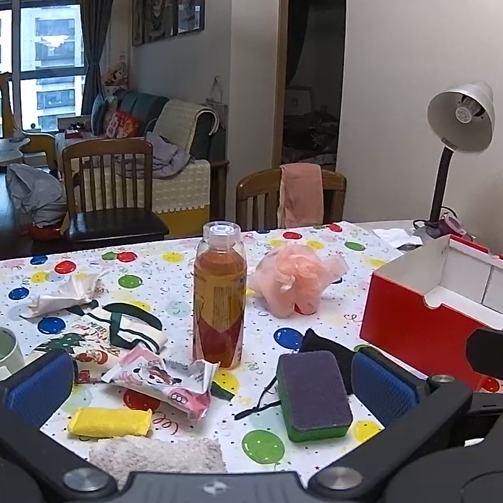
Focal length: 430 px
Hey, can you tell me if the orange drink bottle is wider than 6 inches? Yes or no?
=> no
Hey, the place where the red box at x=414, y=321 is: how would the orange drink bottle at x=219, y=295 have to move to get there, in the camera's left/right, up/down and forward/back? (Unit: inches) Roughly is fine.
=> right by 10 inches, down by 2 inches, forward by 1 inch
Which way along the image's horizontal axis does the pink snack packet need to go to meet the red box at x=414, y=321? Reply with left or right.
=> right
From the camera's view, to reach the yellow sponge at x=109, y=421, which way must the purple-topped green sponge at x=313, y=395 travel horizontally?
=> left
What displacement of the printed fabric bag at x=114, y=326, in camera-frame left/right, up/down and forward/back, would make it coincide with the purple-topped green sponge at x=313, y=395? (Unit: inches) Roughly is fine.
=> right by 10 inches, down by 2 inches, back by 5 inches
